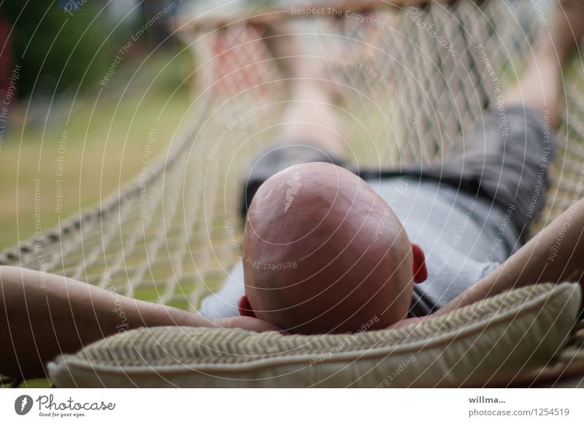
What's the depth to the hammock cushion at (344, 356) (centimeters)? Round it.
around 95 cm

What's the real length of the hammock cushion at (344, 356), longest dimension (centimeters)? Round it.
around 52 cm

